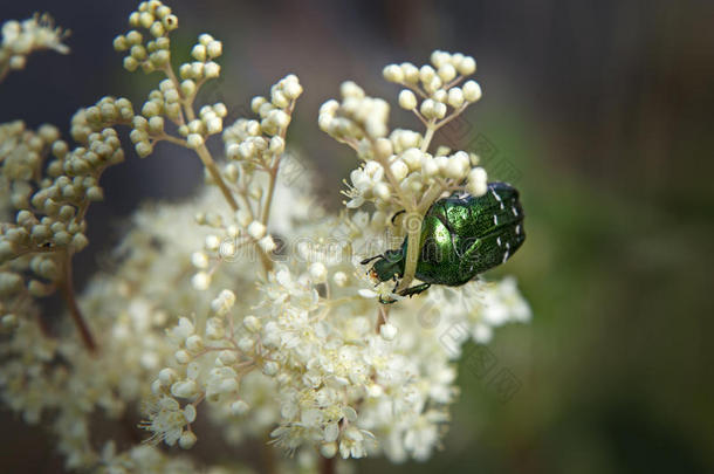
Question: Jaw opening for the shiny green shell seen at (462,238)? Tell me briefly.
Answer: Around 9 mm across.

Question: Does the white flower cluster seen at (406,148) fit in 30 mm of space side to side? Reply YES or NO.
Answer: YES

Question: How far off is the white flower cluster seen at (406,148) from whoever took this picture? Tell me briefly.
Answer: Around 76 mm.

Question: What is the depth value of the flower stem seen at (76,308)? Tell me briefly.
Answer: Looks like 90 mm.

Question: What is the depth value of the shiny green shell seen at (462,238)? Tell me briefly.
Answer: Maybe 76 mm.

